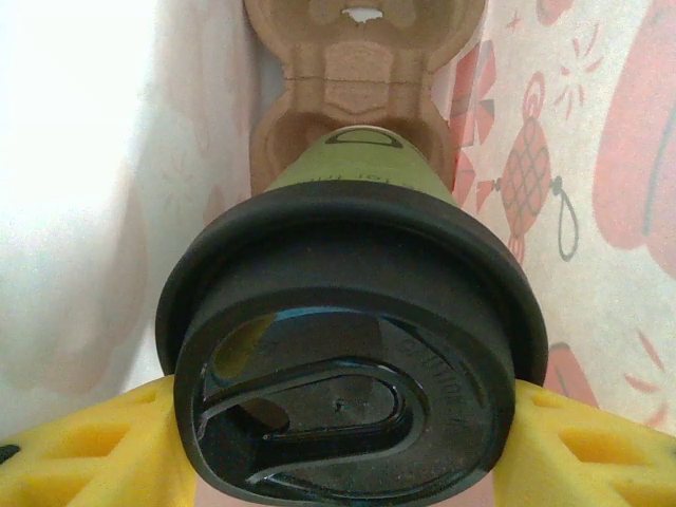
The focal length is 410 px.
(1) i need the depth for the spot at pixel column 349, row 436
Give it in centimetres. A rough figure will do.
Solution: 8 centimeters.
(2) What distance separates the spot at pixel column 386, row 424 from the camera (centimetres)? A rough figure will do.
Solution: That's 8 centimeters.
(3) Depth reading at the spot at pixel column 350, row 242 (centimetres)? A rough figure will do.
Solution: Close to 7 centimeters.
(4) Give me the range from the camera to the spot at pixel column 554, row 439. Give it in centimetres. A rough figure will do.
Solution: It's about 7 centimeters away.
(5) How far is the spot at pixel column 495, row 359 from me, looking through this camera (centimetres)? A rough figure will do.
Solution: 7 centimeters.
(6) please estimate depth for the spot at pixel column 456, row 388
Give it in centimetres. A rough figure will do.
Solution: The camera is 7 centimeters from the spot at pixel column 456, row 388.
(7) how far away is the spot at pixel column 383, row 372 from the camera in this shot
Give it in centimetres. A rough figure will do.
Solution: 7 centimeters or so.
